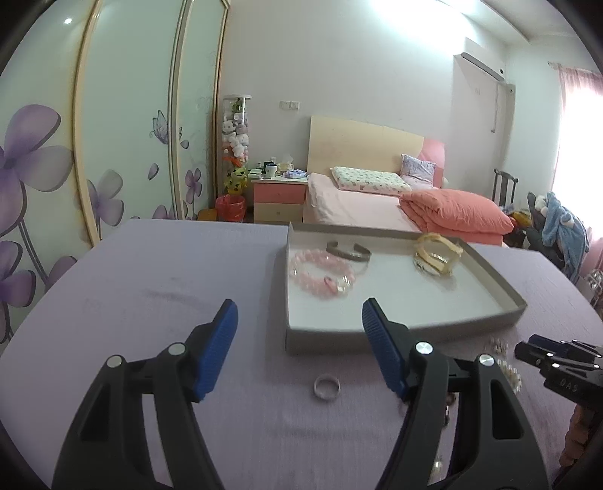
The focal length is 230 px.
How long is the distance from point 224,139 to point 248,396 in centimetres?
203.7

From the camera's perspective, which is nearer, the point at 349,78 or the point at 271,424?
the point at 271,424

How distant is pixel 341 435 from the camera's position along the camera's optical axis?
4.81 inches

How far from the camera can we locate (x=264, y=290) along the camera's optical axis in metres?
0.259

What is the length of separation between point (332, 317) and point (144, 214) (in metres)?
1.146

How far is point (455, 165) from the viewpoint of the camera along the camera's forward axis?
85.26 inches

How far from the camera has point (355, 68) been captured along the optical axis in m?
1.686

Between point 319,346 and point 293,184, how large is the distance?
178.5 centimetres

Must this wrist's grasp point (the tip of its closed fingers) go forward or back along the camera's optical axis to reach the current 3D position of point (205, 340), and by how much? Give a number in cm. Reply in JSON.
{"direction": "back", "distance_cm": 5.3}

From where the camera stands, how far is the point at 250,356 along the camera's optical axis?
0.182 metres

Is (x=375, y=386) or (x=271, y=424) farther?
(x=375, y=386)

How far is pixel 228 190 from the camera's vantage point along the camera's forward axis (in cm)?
200.7

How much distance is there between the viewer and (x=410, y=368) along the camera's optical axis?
6.3 centimetres

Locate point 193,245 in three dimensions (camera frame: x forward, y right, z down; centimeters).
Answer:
(33.1, -16.4, -0.1)

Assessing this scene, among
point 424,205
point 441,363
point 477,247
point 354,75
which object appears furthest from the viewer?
point 354,75

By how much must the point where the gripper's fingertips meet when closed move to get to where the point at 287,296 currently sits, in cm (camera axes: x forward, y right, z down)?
(7.9, -1.2, 1.2)

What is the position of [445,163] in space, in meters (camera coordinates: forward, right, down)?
(2.152, 1.659, -0.945)

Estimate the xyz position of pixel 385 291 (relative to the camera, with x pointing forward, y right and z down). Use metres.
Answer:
(0.273, 0.106, 0.056)

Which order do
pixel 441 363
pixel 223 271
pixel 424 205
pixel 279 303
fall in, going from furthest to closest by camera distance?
pixel 424 205
pixel 223 271
pixel 279 303
pixel 441 363

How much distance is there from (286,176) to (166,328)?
1.865 m

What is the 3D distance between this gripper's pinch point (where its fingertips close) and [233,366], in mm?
94

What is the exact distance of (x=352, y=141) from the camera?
198.2 cm

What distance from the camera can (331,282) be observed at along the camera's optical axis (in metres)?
0.263

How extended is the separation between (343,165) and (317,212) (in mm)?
899

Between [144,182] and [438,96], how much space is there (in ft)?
9.067

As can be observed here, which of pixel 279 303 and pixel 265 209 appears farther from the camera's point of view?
pixel 265 209

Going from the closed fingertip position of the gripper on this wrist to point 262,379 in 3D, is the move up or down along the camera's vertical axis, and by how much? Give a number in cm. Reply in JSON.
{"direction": "down", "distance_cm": 7.2}
